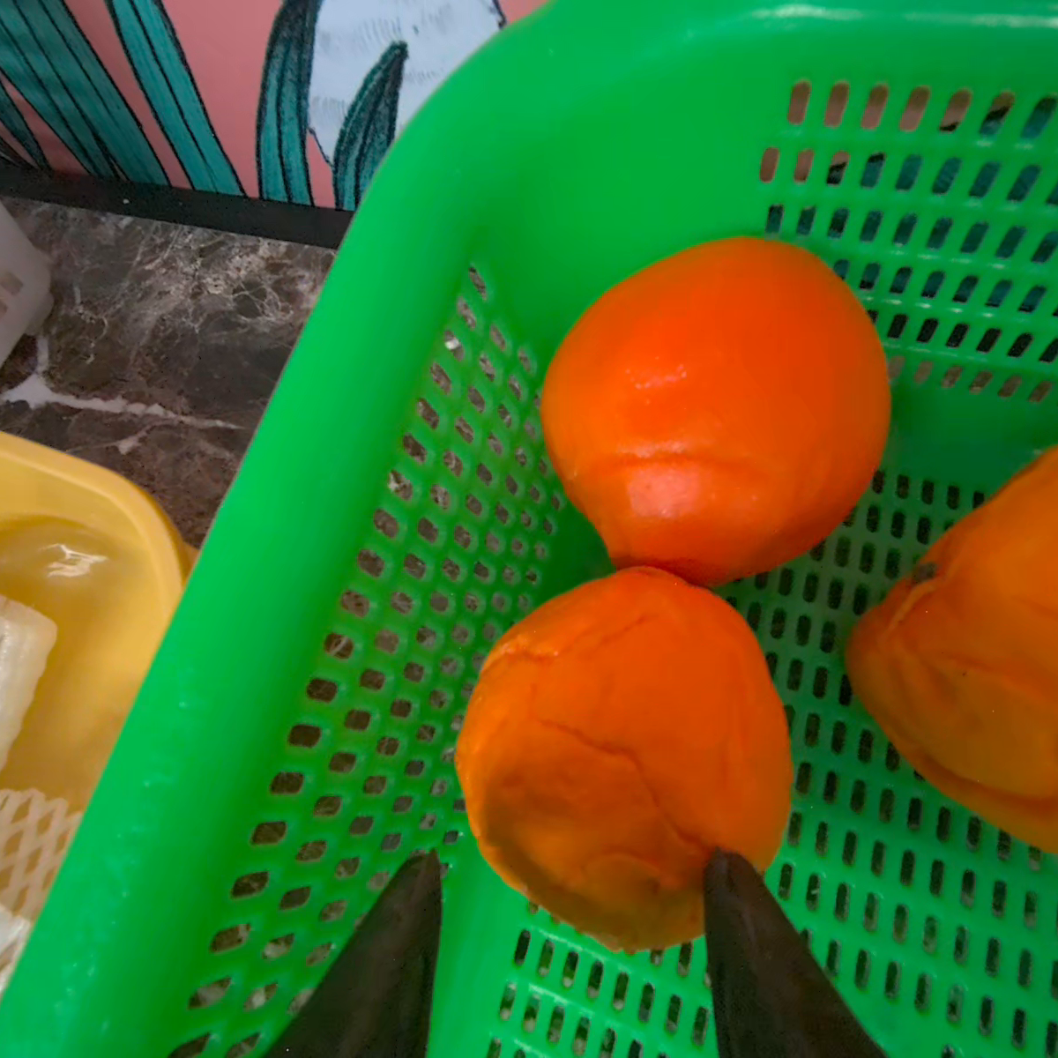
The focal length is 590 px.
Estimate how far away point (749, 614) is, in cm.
16.7
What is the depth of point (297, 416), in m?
0.097
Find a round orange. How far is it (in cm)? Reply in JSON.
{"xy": [623, 743], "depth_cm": 9.7}
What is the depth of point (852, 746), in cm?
15.2
